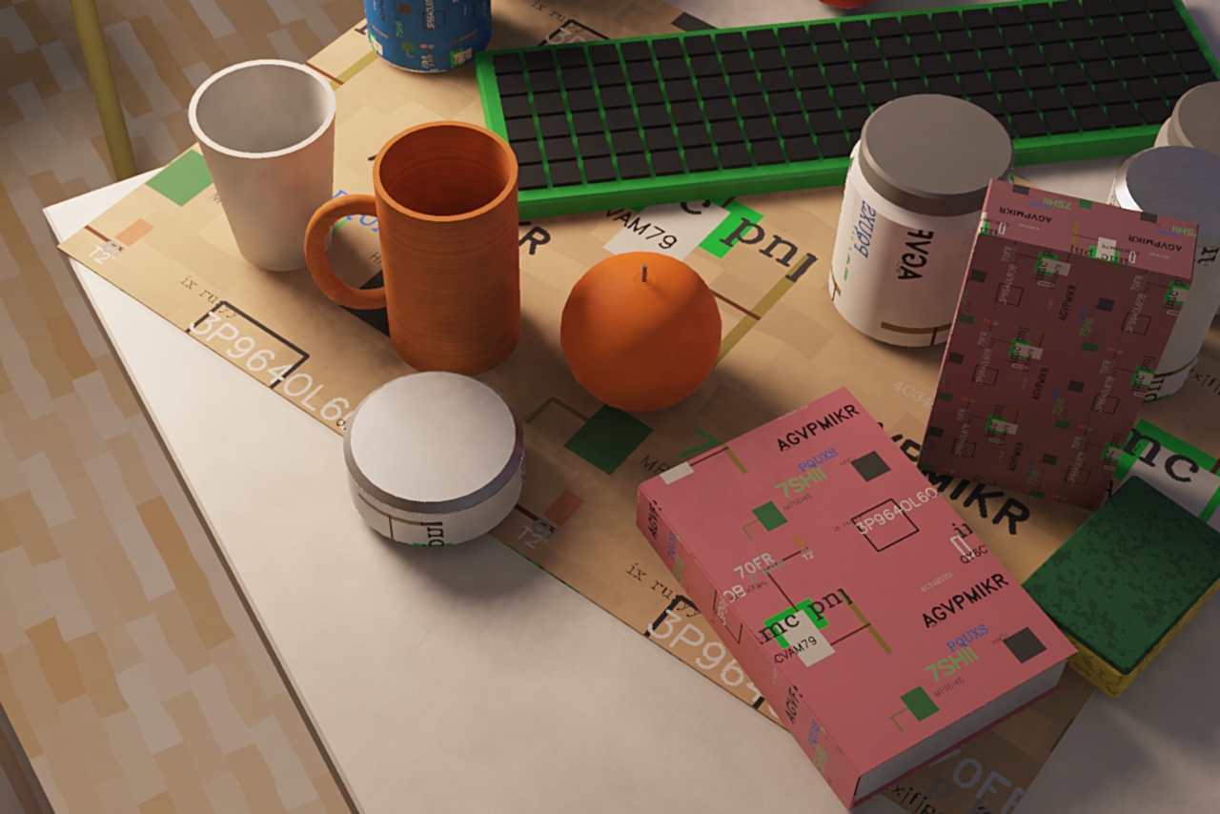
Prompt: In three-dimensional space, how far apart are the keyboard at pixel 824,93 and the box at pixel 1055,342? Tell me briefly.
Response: The distance is about 29.1 centimetres.

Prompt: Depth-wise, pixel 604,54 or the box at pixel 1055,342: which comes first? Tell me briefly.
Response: That's the box at pixel 1055,342.

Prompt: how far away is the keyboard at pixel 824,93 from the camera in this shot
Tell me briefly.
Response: I'd say 101.5 centimetres.

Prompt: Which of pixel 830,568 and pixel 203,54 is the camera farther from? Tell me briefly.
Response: Pixel 203,54 sits farther back.

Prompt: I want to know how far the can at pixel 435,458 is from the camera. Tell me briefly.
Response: Approximately 82.2 centimetres.

